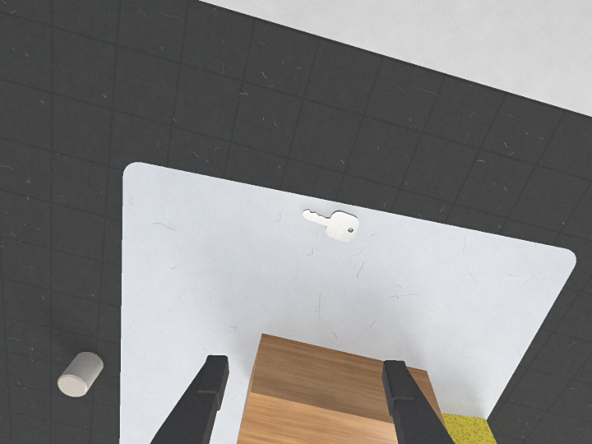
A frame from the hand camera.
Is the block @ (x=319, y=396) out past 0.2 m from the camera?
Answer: Yes
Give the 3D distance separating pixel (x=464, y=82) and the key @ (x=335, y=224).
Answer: ~0.122 m
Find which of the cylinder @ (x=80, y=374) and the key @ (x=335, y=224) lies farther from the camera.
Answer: The cylinder
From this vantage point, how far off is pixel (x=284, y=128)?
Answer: ~0.256 m
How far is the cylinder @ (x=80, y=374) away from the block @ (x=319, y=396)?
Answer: ~0.201 m
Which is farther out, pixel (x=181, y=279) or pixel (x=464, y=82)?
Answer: Pixel (x=181, y=279)
